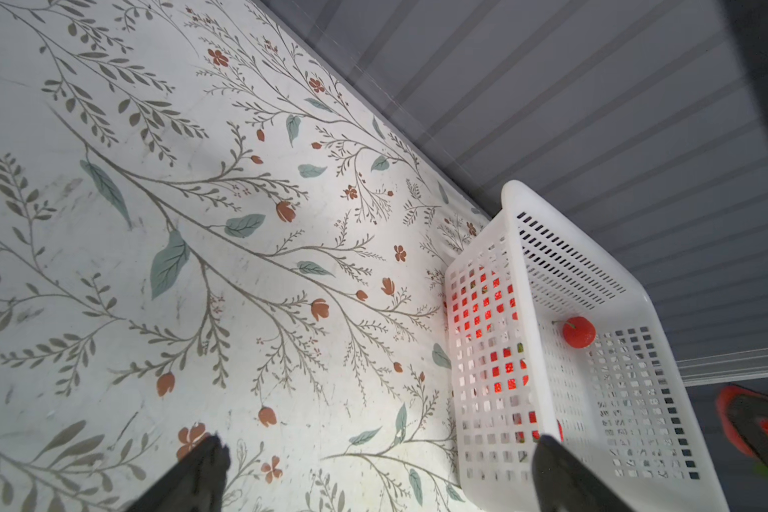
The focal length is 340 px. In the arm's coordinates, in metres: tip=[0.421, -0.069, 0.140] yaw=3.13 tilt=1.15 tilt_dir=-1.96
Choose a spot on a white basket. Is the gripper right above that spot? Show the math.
White basket: pixel (528, 383)
Spot straight below the gripper: (232, 465)
Offset right in the image ≈ 0.146 m
Offset up in the image ≈ 0.042 m
Image right, in the arm's axes = (cos(yaw), sin(yaw)) = (cos(3.13), sin(3.13)) = (-1.000, 0.012)
Image up, in the arm's axes = (-sin(yaw), cos(yaw)) = (-0.012, -1.000)
Move = offset right · image right + offset up · image up = 0.146 · (-1.000, 0.012) + 0.042 · (-0.012, -1.000) = (-0.147, -0.040) m
New position = tip + move = (0.421, -0.069) + (-0.147, -0.040) = (0.274, -0.109) m
Length of the move = √((-0.147)² + (-0.040)²) = 0.152 m
Lined up (within 0.02 m)? 0.152 ≥ 0.02, so no
